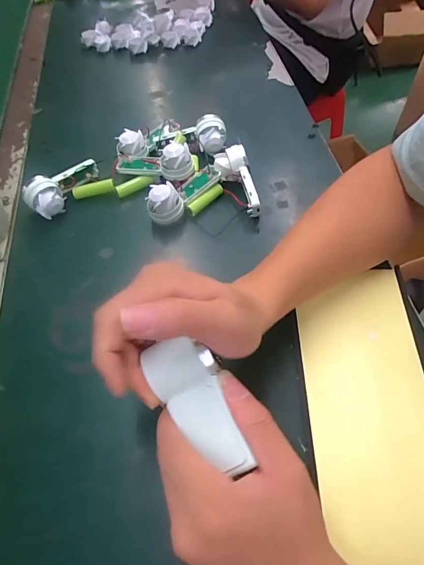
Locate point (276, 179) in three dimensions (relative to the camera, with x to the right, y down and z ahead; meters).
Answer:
(0.080, -0.127, 0.447)

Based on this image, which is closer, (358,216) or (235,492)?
(235,492)

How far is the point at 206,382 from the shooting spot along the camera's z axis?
0.746ft

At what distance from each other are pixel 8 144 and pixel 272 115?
0.38 meters

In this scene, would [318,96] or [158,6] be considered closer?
[158,6]

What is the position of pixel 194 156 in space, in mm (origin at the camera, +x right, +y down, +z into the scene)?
(-22, -158, 456)

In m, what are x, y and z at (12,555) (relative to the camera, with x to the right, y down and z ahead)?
(-0.143, 0.195, 0.259)

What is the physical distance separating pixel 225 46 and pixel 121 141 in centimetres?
31.9

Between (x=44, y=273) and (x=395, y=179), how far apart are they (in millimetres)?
356

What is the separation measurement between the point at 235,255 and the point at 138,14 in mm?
552

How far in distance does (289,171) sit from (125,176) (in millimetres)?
205

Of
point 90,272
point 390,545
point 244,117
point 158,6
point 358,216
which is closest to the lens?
point 390,545

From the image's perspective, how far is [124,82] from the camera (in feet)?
1.91

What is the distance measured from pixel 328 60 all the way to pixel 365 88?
936 millimetres

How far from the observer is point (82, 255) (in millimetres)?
397

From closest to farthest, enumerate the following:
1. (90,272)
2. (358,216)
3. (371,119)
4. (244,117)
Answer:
(358,216) → (90,272) → (244,117) → (371,119)

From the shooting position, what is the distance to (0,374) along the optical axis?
32.9cm

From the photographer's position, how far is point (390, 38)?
1.60m

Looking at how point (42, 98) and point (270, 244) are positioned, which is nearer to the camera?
point (270, 244)

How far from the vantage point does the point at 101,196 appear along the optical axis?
0.43 meters

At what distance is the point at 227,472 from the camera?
212 mm

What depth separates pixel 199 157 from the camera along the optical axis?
464 millimetres

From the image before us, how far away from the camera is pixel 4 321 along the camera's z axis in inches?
14.26
